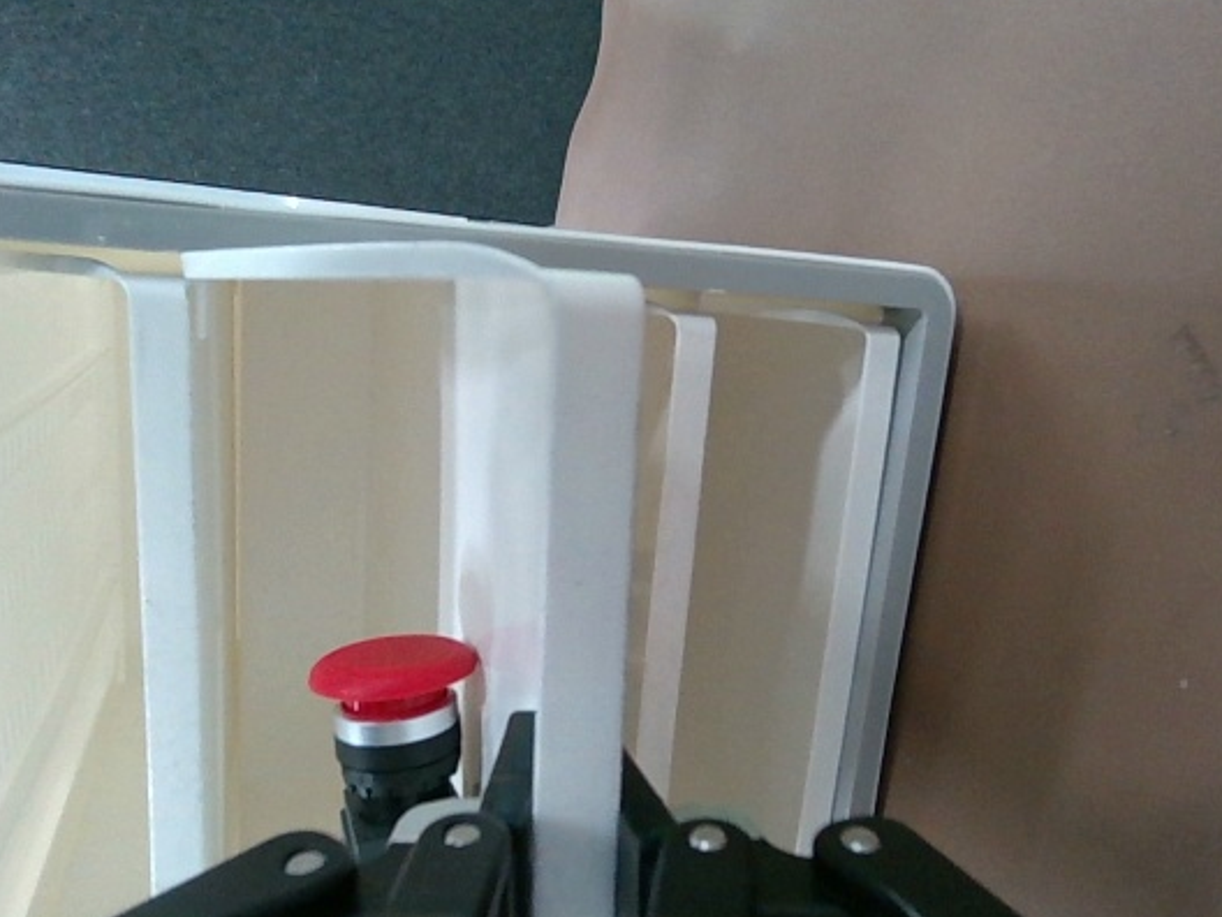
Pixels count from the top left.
Query: Looking at the red-capped button, how wide is it? Use a full sentence.
Result: Side to side, the width of the red-capped button is about 37 mm.
Query: Report the depth value at the red-capped button. Use a full sentence.
Result: Measured from the camera, the red-capped button is 207 mm away.
